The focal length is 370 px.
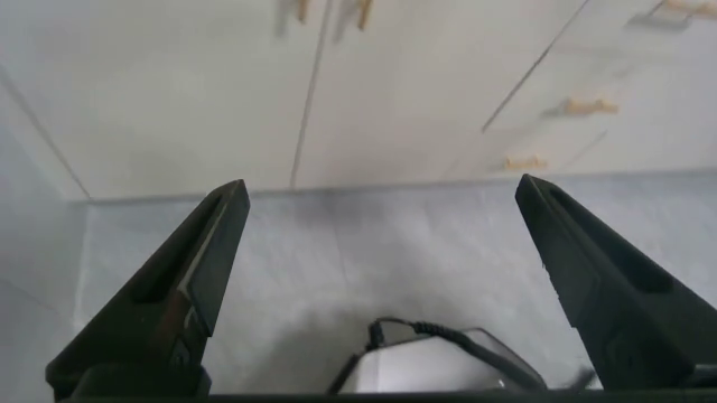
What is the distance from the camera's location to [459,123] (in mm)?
761

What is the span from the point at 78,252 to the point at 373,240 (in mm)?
646

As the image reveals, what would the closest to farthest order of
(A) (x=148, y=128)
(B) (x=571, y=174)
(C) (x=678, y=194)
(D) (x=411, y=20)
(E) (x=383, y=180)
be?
(D) (x=411, y=20), (A) (x=148, y=128), (E) (x=383, y=180), (B) (x=571, y=174), (C) (x=678, y=194)

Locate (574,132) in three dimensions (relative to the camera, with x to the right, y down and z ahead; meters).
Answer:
(0.551, -0.192, 0.908)

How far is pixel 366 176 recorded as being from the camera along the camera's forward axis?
2.862ft

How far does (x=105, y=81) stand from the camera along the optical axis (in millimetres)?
493

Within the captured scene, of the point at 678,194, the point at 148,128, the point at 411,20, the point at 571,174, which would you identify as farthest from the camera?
the point at 678,194

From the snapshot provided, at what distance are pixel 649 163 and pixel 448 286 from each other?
33.83 inches

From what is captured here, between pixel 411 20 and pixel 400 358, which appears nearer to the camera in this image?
pixel 411 20

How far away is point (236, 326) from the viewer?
769 millimetres

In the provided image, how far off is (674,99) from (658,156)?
1.199 feet

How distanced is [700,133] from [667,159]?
132mm

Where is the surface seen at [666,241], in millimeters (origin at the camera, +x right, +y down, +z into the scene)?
(1116, 117, 1283)

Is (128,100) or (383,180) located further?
(383,180)

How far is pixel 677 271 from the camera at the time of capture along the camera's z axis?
4.016 feet

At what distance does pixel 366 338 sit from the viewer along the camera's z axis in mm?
830

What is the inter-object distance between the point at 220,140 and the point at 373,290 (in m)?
0.496

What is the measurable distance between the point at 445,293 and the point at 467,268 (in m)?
0.111

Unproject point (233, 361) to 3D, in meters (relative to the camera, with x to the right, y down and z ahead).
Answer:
(-0.247, 0.309, 0.734)

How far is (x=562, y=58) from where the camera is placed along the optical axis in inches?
25.71

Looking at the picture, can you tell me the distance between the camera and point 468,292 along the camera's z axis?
3.156 feet

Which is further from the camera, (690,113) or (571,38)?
(690,113)

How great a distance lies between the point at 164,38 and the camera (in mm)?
459
